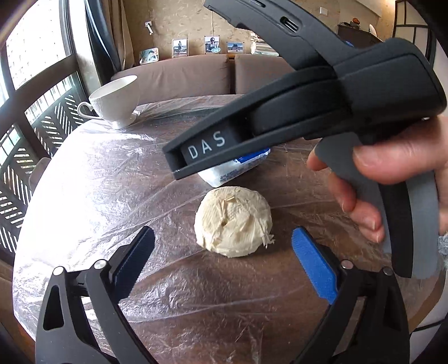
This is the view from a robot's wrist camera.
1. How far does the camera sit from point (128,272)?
7.2 centimetres
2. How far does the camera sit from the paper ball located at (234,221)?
11.4 centimetres
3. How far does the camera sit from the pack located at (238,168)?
15.6 centimetres
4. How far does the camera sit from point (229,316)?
9.4 centimetres
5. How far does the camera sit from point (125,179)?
17.3 centimetres
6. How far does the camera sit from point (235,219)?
11.5 centimetres
